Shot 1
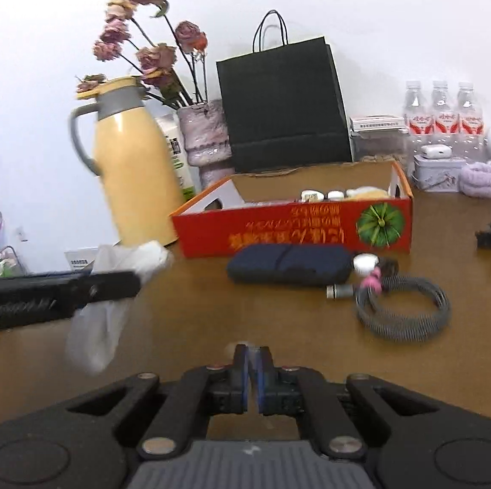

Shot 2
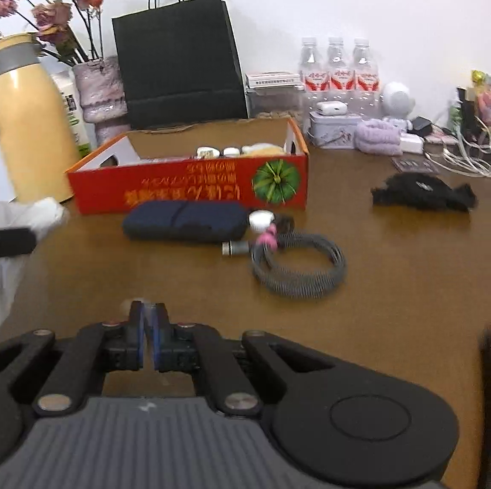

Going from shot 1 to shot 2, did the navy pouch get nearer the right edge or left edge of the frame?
left edge

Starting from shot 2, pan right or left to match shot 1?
left

